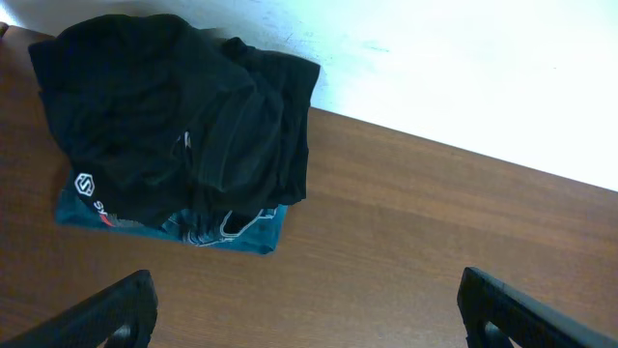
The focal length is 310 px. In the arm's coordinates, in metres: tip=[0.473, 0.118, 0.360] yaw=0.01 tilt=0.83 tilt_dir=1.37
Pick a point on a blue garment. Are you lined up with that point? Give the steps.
Blue garment: pixel (200, 230)
Going straight down, the gripper lands at: (248, 287)
Gap right in the image ≈ -0.064 m
Gap up in the image ≈ 0.061 m
Image right, in the arm's axes = (cos(yaw), sin(yaw)) = (cos(0.01), sin(0.01)) = (1.000, 0.010)
Image up, in the arm's axes = (-sin(yaw), cos(yaw)) = (-0.010, 1.000)
Move = gap right · image right + gap up · image up = -0.064 · (1.000, 0.010) + 0.061 · (-0.010, 1.000) = (-0.065, 0.060) m
New position = tip + move = (0.473, 0.118) + (-0.065, 0.060) = (0.408, 0.178) m
Distance to move = √((-0.065)² + 0.060²) = 0.088 m
Lined up (within 0.02 m)? 0.088 ≥ 0.02, so no
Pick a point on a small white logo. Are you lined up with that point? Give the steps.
Small white logo: pixel (84, 183)
Going straight down, the gripper lands at: (248, 287)
Gap right in the image ≈ -0.177 m
Gap up in the image ≈ 0.096 m
Image right, in the arm's axes = (cos(yaw), sin(yaw)) = (cos(0.01), sin(0.01)) = (1.000, 0.010)
Image up, in the arm's axes = (-sin(yaw), cos(yaw)) = (-0.010, 1.000)
Move = gap right · image right + gap up · image up = -0.177 · (1.000, 0.010) + 0.096 · (-0.010, 1.000) = (-0.178, 0.094) m
New position = tip + move = (0.473, 0.118) + (-0.178, 0.094) = (0.295, 0.212) m
Distance to move = √((-0.178)² + 0.094²) = 0.201 m
Lined up (within 0.02 m)? 0.201 ≥ 0.02, so no
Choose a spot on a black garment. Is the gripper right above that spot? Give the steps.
Black garment: pixel (142, 83)
Going straight down, the gripper lands at: (248, 287)
Gap right in the image ≈ -0.119 m
Gap up in the image ≈ 0.173 m
Image right, in the arm's axes = (cos(yaw), sin(yaw)) = (cos(0.01), sin(0.01)) = (1.000, 0.010)
Image up, in the arm's axes = (-sin(yaw), cos(yaw)) = (-0.010, 1.000)
Move = gap right · image right + gap up · image up = -0.119 · (1.000, 0.010) + 0.173 · (-0.010, 1.000) = (-0.121, 0.172) m
New position = tip + move = (0.473, 0.118) + (-0.121, 0.172) = (0.352, 0.290) m
Distance to move = √((-0.121)² + 0.172²) = 0.210 m
Lined up (within 0.02 m)? 0.210 ≥ 0.02, so no
